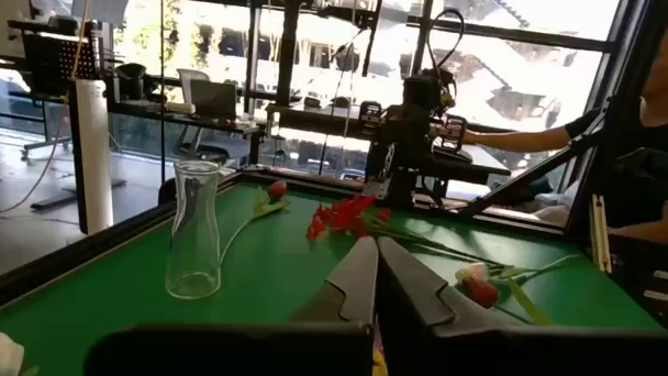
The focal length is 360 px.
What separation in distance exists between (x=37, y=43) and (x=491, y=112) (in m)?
3.503

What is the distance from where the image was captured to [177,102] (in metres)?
2.462

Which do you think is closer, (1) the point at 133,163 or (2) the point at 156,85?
(2) the point at 156,85

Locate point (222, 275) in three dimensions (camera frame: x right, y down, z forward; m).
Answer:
(-0.144, 0.113, 0.463)

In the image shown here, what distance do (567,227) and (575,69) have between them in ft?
10.259

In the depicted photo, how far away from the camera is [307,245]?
56.9 centimetres

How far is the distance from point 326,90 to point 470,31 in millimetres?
2526

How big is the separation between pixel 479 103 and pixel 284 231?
3271 millimetres

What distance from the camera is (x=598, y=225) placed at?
0.668 meters

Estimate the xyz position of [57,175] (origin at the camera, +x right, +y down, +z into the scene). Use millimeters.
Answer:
(-2421, -110, 3160)

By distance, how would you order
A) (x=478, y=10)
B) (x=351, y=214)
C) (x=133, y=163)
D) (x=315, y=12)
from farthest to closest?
(x=133, y=163) > (x=478, y=10) > (x=315, y=12) > (x=351, y=214)

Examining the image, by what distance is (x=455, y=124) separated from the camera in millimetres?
608

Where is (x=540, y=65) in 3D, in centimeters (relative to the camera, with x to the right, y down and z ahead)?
(188.1, -111.8, 317.9)

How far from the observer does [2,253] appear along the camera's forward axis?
203.9 cm

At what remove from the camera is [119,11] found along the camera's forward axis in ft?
10.862

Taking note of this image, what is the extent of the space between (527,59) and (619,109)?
118.65 inches

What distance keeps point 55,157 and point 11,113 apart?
31.08 inches

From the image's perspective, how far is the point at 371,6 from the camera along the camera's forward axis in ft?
3.520

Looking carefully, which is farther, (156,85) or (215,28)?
(215,28)

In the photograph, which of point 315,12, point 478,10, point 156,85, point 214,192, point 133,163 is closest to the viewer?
point 214,192

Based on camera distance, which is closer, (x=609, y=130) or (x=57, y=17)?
(x=609, y=130)

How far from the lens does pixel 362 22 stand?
1.121 m

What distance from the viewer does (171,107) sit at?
238.9 centimetres
